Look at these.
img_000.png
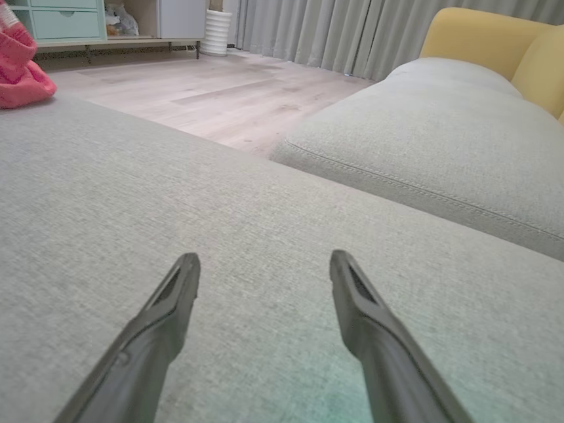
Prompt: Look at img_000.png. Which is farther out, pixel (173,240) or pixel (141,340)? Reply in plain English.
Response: Of pixel (173,240) and pixel (141,340), the more remote from the camera is pixel (173,240).

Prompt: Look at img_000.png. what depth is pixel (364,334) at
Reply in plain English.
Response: The distance between the lens and pixel (364,334) is 7.6 cm.

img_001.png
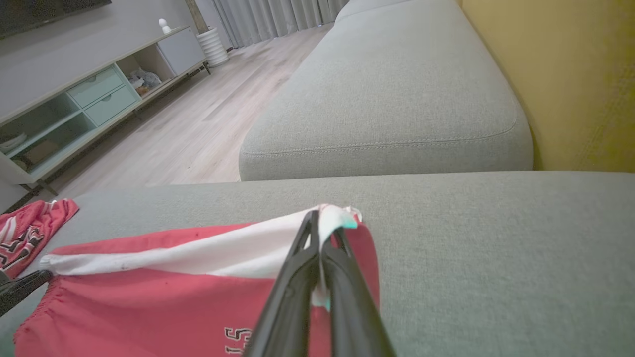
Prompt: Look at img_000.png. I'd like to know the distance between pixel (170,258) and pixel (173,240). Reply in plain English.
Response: Pixel (173,240) lies at a distance from pixel (170,258) of about 1.3 cm.

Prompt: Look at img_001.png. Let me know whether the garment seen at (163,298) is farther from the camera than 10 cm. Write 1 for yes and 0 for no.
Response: 1

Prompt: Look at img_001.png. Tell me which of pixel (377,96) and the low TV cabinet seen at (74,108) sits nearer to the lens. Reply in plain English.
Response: Out of pixel (377,96) and the low TV cabinet seen at (74,108), closest to the camera is pixel (377,96).

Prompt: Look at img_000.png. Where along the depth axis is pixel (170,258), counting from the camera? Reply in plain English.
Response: From the lens, pixel (170,258) is about 14.6 cm away.

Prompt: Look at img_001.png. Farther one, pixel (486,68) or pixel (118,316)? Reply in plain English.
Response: From the camera's viewpoint, the farther of pixel (486,68) and pixel (118,316) is pixel (486,68).

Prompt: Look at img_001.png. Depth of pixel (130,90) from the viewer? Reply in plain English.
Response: Looking through the camera, pixel (130,90) is about 194.3 cm away.

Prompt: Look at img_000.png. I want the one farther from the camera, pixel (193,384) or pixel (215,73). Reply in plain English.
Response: Depth comparison of pixel (193,384) and pixel (215,73): the farther is pixel (215,73).

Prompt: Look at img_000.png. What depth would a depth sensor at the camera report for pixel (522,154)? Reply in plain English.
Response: The camera depth at pixel (522,154) is 48.4 cm.

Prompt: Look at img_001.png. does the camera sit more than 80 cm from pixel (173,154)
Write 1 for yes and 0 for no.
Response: 1

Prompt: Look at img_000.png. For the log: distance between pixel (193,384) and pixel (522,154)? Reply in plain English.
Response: Straight-line distance, pixel (193,384) to pixel (522,154): 55.3 cm.

